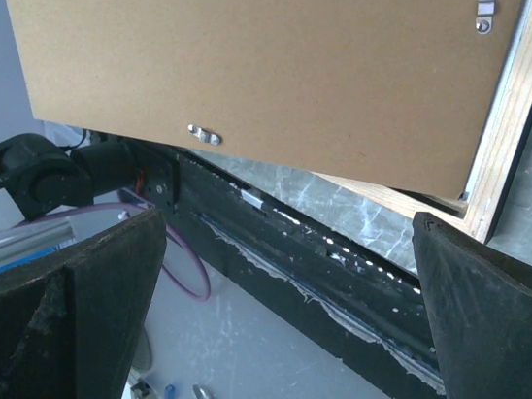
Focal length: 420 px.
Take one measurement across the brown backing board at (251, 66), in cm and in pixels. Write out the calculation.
Physical size ≈ 30.7 cm
Edges: (22, 66), (502, 66)
Size in the image = 502 - 22 = 480 px
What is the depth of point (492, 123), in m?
0.232
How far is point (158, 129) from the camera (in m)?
0.287
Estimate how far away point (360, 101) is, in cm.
24.7
